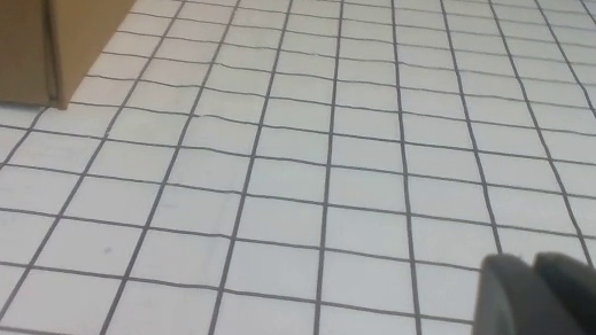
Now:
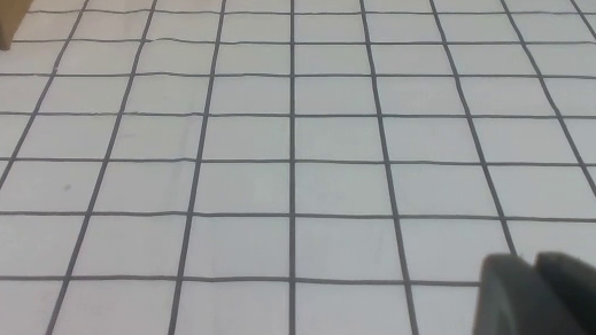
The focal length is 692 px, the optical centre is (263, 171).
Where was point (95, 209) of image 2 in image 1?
[132, 274]
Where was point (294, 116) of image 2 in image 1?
[327, 205]
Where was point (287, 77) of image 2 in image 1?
[324, 166]
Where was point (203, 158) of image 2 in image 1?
[238, 237]
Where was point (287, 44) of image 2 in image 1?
[326, 134]
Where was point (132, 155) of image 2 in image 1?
[171, 225]
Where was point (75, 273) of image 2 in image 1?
out of view
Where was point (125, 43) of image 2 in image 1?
[174, 115]
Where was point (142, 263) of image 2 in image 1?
[172, 334]
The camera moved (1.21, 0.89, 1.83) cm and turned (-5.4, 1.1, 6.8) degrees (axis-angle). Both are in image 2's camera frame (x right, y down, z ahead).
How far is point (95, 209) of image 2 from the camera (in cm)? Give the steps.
Match in image 1: (132, 274)
Lens distortion: small
With the camera's turn undone = (132, 274) rotated by (5.4, -1.1, -6.8) degrees = (129, 224)
Parallax in x = 129 - 95 = 34 px
Pixels from centre = 129 - 263 = -134 px
Depth = (focal length * move right - pixels from centre * move ahead) / parallax = (692 * 1.21 - (-134) * 1.83) / 34 = (837.32 - (-245.22)) / 34 = 1082.54 / 34 = 31.8 cm
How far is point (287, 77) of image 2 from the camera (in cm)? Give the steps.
Match in image 1: (324, 166)
Lens distortion: small
With the camera's turn undone = (324, 166) rotated by (5.4, -1.1, -6.8) degrees = (306, 94)
Parallax in x = 306 - 287 = 19 px
Pixels from centre = 306 - 263 = 43 px
Depth = (focal length * move right - pixels from centre * move ahead) / parallax = (692 * 1.21 - 43 * 1.83) / 19 = (837.32 - 78.69) / 19 = 758.63 / 19 = 39.9 cm
